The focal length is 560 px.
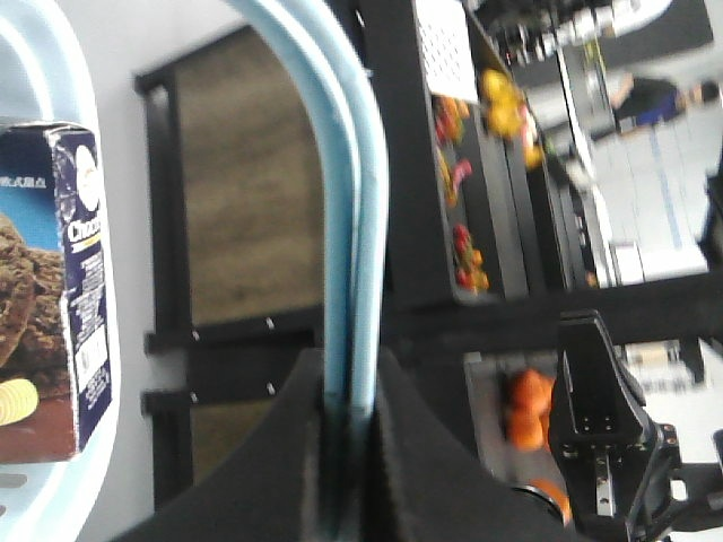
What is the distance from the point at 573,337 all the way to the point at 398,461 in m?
0.291

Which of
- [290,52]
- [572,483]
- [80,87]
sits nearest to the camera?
[290,52]

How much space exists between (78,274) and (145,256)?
1.139m

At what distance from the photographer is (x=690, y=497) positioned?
348 mm

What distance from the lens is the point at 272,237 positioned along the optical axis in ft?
3.872

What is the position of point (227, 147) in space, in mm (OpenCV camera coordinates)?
(-275, -229, 1273)

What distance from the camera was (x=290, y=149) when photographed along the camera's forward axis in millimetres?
1179

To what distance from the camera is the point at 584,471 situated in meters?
0.335

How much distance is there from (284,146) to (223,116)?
0.662ft

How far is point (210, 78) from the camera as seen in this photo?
132.3 centimetres

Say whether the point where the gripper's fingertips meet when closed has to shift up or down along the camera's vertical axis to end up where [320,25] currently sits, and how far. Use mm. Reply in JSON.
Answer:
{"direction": "up", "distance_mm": 63}

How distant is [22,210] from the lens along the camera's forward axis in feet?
0.628

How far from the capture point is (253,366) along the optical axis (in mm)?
1154

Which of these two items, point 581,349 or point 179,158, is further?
point 179,158

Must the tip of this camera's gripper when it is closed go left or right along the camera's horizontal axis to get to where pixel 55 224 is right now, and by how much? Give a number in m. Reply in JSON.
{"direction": "left", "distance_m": 0.102}

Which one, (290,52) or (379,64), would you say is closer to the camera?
(290,52)

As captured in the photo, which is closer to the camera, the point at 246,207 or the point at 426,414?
the point at 426,414

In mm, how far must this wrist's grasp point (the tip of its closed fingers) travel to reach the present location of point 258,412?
1072

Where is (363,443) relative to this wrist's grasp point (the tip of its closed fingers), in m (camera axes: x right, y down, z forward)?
(0.002, 0.004, -0.023)

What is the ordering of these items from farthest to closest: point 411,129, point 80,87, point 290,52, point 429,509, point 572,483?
point 411,129 > point 572,483 > point 80,87 > point 290,52 > point 429,509

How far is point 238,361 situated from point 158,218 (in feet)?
1.371

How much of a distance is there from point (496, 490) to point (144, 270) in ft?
4.285

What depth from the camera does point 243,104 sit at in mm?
1260

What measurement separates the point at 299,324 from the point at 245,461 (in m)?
1.053

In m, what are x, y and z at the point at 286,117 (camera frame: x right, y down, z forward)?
(-0.132, -0.277, 1.193)

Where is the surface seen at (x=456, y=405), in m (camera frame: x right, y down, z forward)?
(0.172, 0.251, 0.885)

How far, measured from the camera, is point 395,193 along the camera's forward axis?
3.212 feet
